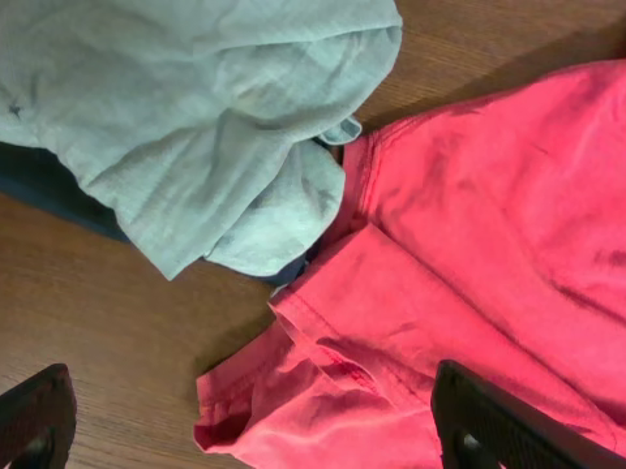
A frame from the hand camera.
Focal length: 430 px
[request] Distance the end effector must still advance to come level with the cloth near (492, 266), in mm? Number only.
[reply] 166
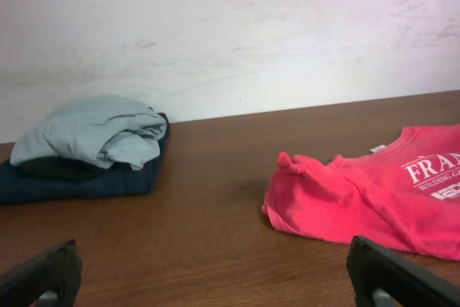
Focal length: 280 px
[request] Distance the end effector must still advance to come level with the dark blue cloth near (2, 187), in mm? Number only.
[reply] 248
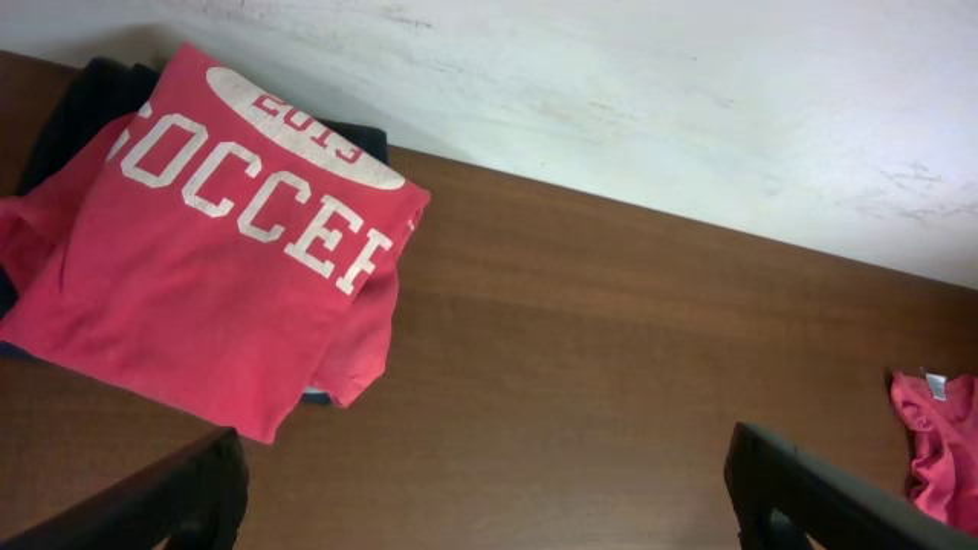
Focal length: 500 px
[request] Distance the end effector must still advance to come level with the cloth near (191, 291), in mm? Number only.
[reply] 194
